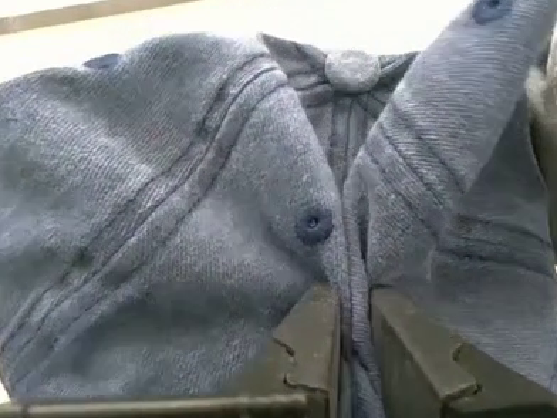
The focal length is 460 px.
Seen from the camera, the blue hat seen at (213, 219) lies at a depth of 0.111m.
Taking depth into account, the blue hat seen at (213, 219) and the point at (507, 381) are 0.073m apart.
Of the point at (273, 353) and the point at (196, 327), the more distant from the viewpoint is the point at (196, 327).
